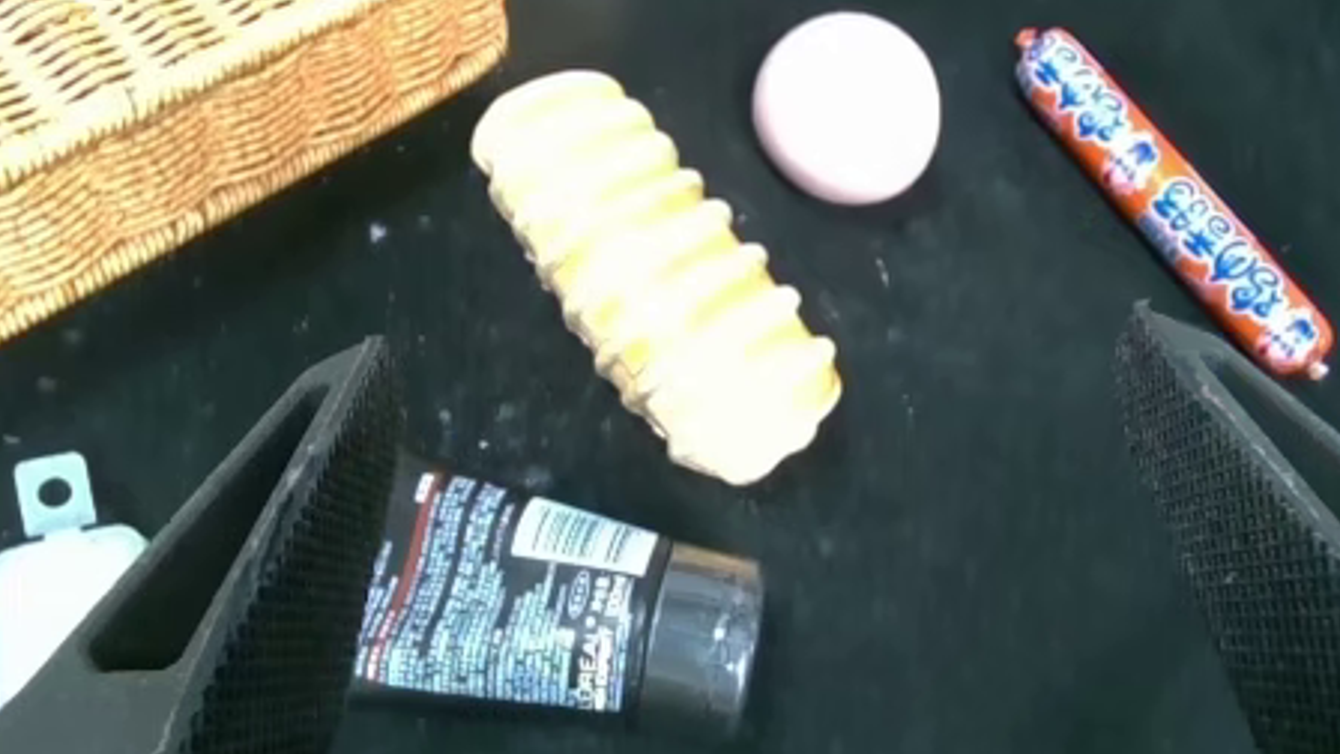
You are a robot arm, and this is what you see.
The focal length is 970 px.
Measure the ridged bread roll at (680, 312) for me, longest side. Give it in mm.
It's 143 millimetres long.

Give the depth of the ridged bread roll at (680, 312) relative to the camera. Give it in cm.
Somewhere near 29 centimetres.

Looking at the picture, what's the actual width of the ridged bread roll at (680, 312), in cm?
Just about 6 centimetres.

